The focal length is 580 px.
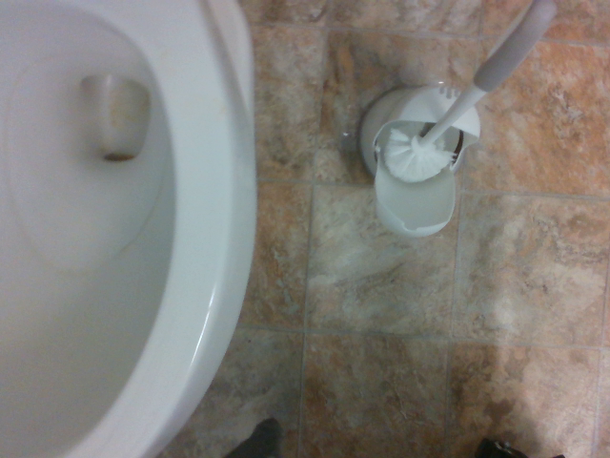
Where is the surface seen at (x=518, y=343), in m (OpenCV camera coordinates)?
(0.272, 0.155, 0.744)

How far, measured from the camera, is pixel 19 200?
59.2cm

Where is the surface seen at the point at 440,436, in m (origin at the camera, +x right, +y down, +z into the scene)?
(0.175, 0.278, 0.754)

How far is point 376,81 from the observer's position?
72.3cm

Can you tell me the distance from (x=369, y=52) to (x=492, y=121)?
17.4cm

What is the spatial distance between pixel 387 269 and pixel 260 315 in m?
0.173

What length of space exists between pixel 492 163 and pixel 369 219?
167mm

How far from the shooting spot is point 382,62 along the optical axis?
0.722 metres

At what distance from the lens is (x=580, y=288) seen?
2.396 ft

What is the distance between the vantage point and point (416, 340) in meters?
0.743

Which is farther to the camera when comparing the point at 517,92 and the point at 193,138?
the point at 517,92

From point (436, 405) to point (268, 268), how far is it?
280mm

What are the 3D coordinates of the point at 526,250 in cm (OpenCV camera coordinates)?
(27.6, 3.6, 72.8)

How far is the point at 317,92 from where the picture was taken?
2.376ft

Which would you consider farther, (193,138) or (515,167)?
(515,167)

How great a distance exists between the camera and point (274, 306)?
0.744 meters

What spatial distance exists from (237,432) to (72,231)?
0.348 metres

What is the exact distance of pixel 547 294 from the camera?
73.2 centimetres

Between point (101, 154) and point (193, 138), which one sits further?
point (101, 154)

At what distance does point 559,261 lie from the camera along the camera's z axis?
72.7cm

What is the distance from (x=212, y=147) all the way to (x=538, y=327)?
542 millimetres
